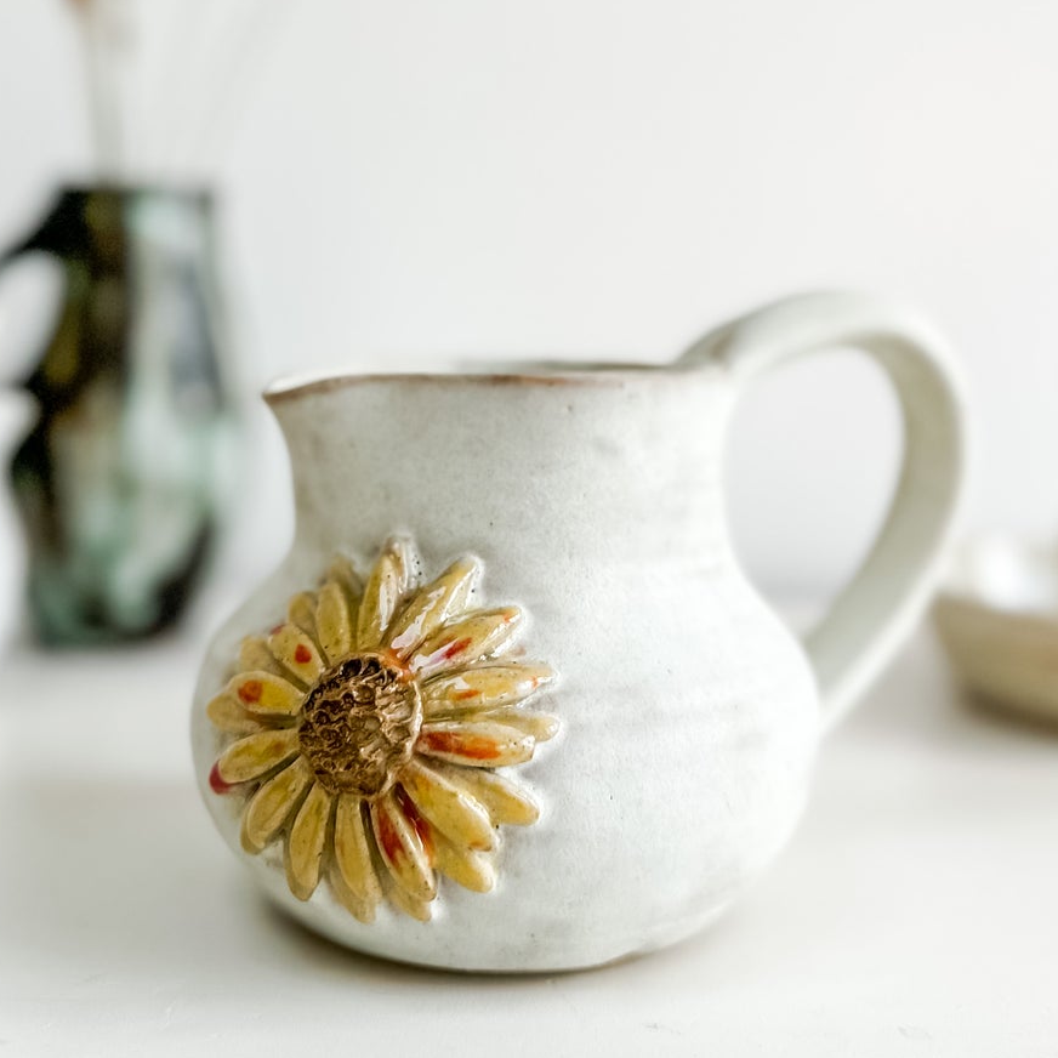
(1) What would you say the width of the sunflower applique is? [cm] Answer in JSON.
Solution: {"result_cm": 5.6}
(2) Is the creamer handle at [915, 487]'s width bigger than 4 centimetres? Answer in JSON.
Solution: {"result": true}
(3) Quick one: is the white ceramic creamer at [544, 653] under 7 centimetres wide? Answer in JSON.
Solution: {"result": false}
